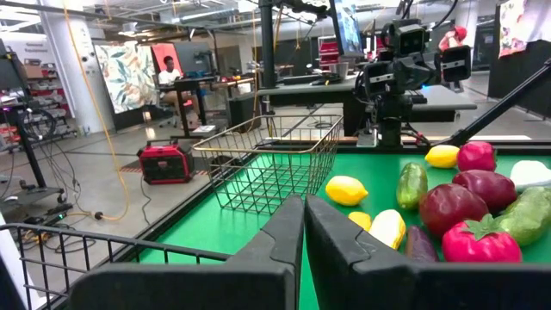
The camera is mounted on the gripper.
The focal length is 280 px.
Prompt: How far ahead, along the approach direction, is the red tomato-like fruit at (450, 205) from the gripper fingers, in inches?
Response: 8.4 in

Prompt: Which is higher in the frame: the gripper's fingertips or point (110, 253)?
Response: the gripper's fingertips

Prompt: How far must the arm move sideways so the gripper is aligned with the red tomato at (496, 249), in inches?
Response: 7.9 in to the right

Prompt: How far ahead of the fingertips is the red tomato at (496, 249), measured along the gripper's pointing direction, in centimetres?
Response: 12.6 cm

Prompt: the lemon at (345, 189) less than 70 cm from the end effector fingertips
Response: yes

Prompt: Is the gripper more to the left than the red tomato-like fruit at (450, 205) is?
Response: yes

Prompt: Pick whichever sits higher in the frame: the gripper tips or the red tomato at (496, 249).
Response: the gripper tips

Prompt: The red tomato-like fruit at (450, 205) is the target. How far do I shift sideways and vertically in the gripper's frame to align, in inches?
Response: 8.2 in to the right / 4.8 in down

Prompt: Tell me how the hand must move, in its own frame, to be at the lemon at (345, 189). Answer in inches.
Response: 4.0 in to the right / 6.1 in down / 12.8 in forward

